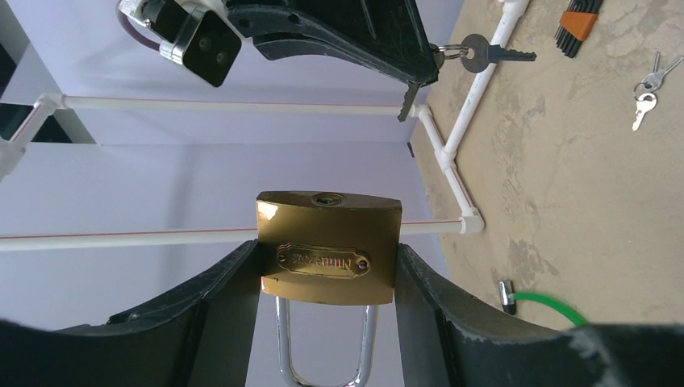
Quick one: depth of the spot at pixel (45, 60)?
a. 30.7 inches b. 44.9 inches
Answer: a.
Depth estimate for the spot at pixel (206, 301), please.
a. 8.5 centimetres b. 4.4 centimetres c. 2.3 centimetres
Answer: a.
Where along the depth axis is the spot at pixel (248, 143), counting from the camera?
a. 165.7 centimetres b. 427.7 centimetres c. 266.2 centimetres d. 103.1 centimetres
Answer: d.
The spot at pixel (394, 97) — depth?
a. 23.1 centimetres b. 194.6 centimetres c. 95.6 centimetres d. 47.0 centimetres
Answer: c.
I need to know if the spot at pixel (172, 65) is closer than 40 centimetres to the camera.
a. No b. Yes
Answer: a.
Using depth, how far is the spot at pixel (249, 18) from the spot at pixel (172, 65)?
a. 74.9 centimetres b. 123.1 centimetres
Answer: a.
